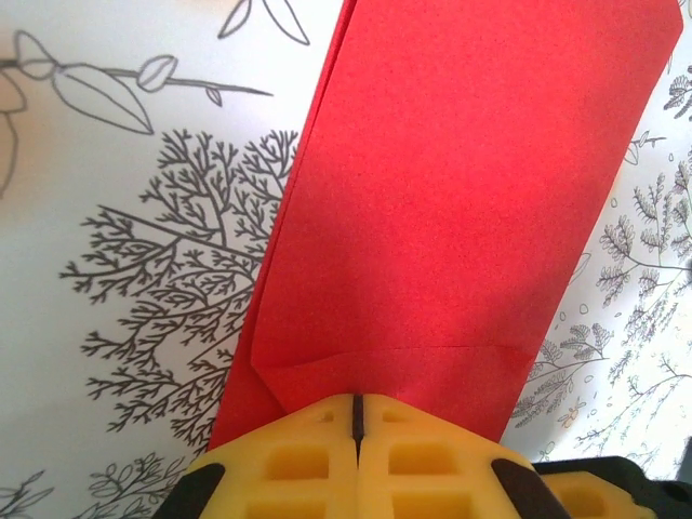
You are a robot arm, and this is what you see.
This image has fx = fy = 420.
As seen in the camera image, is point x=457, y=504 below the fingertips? Yes
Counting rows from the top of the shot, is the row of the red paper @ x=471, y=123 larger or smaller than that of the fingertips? Smaller
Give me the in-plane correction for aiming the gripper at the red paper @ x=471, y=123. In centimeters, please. Right by 2.4cm, up by 5.9cm
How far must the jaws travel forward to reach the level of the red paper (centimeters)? 2.5cm
